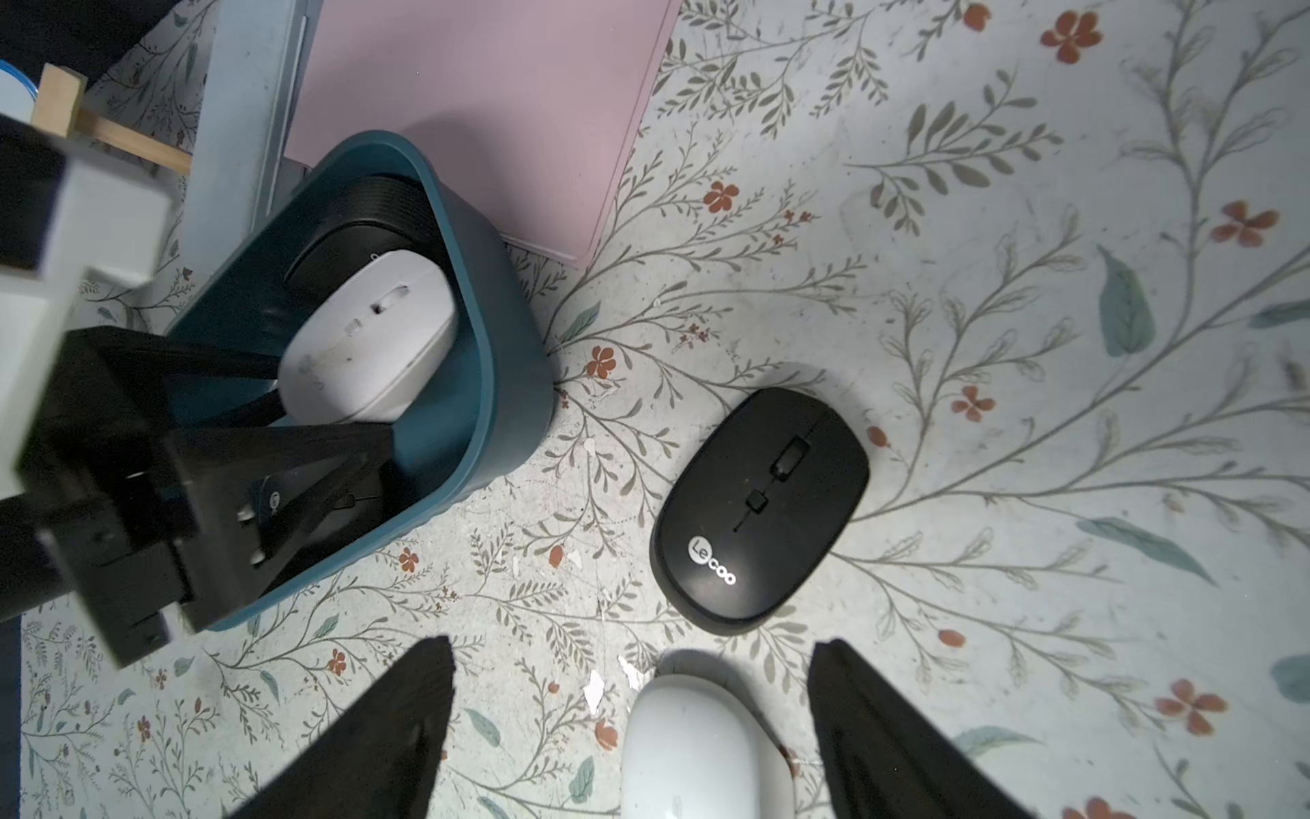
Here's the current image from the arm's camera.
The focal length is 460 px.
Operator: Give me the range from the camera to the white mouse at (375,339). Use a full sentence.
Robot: The camera's distance to the white mouse at (375,339) comes out to 7.9 inches.
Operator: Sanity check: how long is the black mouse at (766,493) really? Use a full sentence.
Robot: A ruler laid along the black mouse at (766,493) would read about 3.7 inches.
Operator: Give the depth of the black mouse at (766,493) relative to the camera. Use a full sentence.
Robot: The distance from the camera to the black mouse at (766,493) is 6.7 inches.
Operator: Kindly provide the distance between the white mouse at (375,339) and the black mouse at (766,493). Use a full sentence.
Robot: The vector from the white mouse at (375,339) to the black mouse at (766,493) has a length of 6.8 inches.
